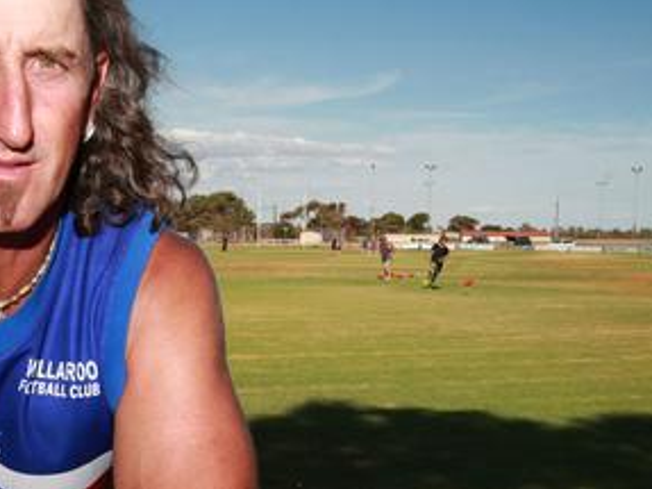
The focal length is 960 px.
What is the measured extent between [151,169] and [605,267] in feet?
198

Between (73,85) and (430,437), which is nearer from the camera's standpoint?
(73,85)

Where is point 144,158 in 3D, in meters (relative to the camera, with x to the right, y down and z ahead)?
(-0.57, -0.27, 2.98)

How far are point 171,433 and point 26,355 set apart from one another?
437 mm

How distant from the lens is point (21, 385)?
92.9 inches

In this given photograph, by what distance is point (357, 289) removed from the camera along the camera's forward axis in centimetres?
3440

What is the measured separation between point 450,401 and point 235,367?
3.80 m

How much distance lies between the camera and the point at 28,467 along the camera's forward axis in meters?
2.36

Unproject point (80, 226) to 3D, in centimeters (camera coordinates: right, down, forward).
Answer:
(-68, -5, 262)

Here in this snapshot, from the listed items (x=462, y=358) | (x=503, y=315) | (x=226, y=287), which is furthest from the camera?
(x=226, y=287)

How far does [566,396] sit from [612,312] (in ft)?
47.6

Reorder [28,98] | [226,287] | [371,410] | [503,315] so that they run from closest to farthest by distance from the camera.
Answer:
[28,98]
[371,410]
[503,315]
[226,287]

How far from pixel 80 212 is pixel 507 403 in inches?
394

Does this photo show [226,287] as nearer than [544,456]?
No

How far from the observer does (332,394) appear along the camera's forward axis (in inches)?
482

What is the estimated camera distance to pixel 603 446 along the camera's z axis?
970 centimetres

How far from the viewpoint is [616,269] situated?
2271 inches

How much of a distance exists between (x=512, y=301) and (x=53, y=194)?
28.3 metres

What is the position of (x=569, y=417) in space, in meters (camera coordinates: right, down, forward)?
(2.70, 1.96, 11.26)

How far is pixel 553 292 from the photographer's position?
35.2 metres

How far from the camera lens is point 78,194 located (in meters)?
2.69

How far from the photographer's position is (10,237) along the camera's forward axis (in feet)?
7.90
